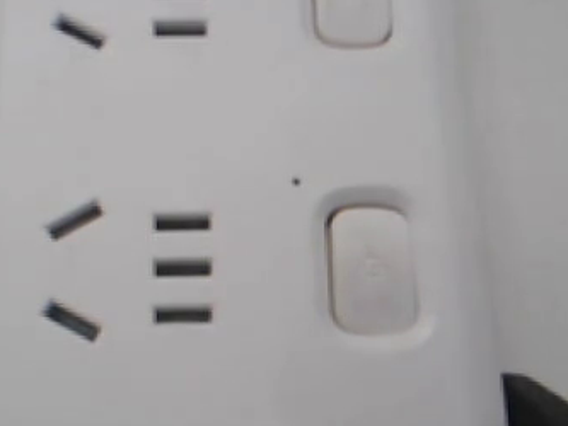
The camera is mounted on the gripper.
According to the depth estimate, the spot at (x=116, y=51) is 11.3 cm from the camera.
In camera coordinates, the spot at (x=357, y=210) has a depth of 10.9 cm.
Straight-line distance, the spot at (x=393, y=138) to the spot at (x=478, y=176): 4.5 cm.
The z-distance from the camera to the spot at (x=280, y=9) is 11.7 cm.
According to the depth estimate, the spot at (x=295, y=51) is 11.5 cm from the camera.
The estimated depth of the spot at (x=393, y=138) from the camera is 11.3 cm.
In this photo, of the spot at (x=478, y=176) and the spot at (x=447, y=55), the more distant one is the spot at (x=478, y=176).
